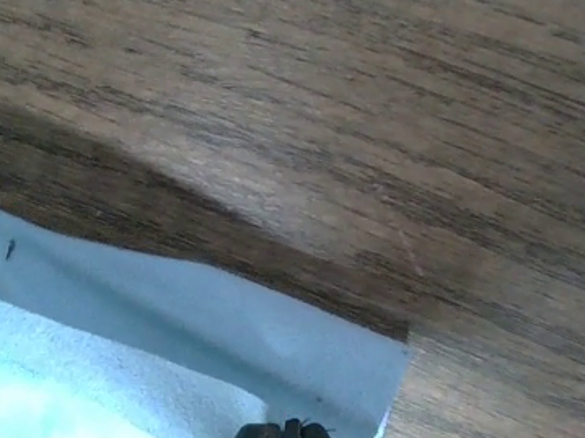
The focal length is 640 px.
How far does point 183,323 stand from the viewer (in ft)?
0.395

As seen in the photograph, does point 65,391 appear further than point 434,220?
Yes

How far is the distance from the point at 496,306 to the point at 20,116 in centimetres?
9.4

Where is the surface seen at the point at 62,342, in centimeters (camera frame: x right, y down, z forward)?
(-4.1, 2.2, 11.2)

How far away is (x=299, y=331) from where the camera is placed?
119 millimetres

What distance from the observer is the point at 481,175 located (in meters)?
0.107

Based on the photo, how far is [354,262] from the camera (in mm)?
115

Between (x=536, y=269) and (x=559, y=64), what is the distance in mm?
34

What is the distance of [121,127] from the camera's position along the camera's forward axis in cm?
11.5

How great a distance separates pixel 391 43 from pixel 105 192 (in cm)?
5.9

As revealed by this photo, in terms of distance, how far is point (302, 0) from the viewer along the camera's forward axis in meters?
0.104

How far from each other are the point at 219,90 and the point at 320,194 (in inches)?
1.00

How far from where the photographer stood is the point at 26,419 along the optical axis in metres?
0.136

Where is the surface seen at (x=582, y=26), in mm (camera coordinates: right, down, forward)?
(44, -29, 99)

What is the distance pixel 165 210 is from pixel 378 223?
39 millimetres

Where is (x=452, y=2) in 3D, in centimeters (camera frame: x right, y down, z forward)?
(2.5, -3.4, 10.1)

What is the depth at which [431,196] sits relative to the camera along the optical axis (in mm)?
110

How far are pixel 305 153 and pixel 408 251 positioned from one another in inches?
0.98

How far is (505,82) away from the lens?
10.3cm

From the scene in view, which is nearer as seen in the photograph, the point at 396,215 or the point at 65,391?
the point at 396,215
